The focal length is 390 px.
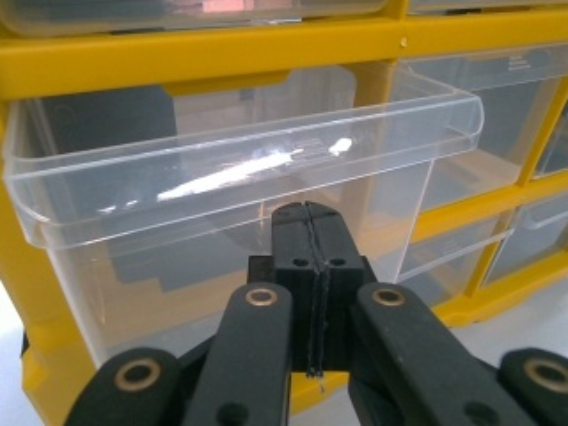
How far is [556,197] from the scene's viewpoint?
0.257 meters

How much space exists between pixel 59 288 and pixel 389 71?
0.127 m

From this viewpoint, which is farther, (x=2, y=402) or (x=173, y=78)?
(x=2, y=402)

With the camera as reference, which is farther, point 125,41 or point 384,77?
point 384,77

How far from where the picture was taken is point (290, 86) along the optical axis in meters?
0.118

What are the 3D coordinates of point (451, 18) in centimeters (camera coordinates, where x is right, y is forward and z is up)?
(6.0, 14.0, 6.9)

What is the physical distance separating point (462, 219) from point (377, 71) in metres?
0.113

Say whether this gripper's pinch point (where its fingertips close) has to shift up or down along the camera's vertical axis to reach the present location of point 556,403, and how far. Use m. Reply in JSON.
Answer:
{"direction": "down", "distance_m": 0.018}

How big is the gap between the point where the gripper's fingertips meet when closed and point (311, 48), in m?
0.057

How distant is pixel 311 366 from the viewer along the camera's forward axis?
0.087 metres

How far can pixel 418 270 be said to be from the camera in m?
0.210

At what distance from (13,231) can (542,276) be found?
1.158 feet

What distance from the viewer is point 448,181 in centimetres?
20.6

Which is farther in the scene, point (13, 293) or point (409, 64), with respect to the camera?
point (409, 64)

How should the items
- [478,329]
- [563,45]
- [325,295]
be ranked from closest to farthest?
[325,295]
[563,45]
[478,329]

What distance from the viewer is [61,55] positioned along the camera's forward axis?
0.086 meters

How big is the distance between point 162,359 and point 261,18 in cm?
9.8

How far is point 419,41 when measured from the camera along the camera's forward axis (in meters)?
0.136

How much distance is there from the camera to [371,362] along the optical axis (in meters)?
0.072

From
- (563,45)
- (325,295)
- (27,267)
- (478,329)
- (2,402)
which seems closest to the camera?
(325,295)

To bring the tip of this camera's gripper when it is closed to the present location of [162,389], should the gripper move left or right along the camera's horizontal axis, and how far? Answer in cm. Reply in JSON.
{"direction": "left", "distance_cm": 2.1}

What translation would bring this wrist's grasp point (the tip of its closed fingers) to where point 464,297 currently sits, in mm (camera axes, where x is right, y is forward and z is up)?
(128, 175, -54)

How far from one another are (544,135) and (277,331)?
21.8 cm

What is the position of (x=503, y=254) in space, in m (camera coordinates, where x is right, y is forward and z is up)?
(0.159, 0.287, -0.030)

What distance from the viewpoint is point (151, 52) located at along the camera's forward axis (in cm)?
9.5

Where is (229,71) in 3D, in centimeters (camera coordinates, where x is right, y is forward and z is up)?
(-1.5, 10.8, 4.0)

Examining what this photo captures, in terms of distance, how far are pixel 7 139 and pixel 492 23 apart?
0.539 ft
